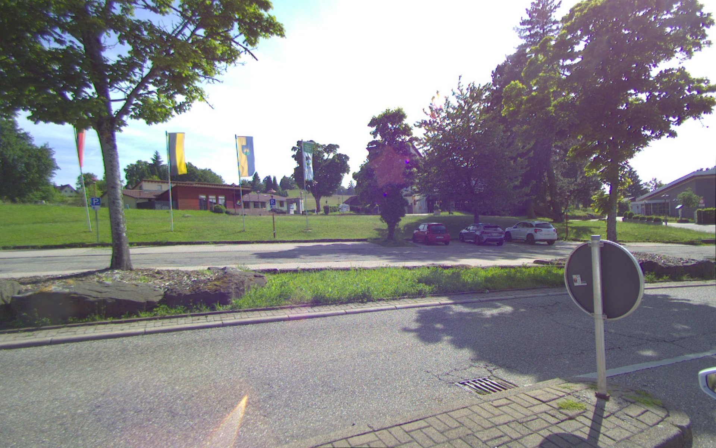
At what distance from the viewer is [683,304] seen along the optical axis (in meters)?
7.29

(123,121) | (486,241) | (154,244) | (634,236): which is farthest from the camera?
(634,236)

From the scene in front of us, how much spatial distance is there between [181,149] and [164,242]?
6.89 metres

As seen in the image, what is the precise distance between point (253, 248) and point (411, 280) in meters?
14.0

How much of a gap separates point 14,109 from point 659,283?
50.0ft

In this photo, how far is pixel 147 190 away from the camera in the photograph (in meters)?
69.3

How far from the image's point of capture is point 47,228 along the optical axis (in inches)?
942

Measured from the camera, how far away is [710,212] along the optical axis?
47.5 meters

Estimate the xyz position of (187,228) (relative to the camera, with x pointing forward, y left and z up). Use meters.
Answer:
(27.22, 12.86, -0.12)

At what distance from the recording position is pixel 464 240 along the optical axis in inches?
1037

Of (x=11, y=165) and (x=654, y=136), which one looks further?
(x=11, y=165)

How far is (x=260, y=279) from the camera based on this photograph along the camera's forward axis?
7.48m

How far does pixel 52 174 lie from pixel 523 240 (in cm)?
7461

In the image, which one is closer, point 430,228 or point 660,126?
point 660,126

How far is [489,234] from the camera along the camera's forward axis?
24.6m

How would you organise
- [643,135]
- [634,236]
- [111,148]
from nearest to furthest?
[111,148] → [643,135] → [634,236]

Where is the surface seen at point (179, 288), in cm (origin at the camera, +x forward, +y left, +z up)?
(601, 296, -96)

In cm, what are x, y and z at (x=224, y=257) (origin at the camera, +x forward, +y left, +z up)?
(1610, 597, -128)

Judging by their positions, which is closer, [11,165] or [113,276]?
[113,276]

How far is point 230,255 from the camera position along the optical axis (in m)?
16.5

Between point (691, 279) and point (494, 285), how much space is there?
267 inches

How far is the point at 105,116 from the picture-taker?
262 inches

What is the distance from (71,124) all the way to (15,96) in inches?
37.7
